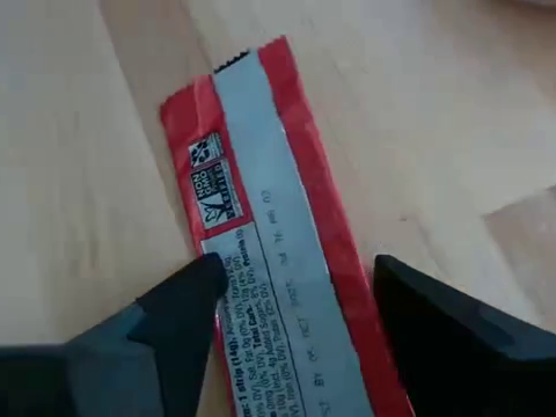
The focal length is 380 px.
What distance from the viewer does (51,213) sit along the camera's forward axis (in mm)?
100

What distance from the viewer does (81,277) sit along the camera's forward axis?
0.10m

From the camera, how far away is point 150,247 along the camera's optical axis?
9.9 cm

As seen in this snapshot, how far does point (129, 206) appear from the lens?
0.331ft

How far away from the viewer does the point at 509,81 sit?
0.11 m

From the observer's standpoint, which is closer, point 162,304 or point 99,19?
point 162,304

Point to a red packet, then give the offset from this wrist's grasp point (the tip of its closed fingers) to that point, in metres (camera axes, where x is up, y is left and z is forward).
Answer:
(268, 220), offset (0.016, 0.010, -0.011)

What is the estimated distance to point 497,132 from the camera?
109 mm

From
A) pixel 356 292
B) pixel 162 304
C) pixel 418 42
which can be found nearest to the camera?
pixel 162 304

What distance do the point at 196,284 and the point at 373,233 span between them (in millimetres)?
48

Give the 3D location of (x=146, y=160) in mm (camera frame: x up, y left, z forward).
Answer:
(13, 37, 104)

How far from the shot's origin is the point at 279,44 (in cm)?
11.2

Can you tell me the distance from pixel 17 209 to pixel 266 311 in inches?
2.88

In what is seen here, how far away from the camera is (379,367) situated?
0.09m

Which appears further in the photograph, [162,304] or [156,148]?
[156,148]

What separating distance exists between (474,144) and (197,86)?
0.08 meters

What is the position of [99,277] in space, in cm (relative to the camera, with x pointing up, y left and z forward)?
(-1.8, 4.7, 9.6)
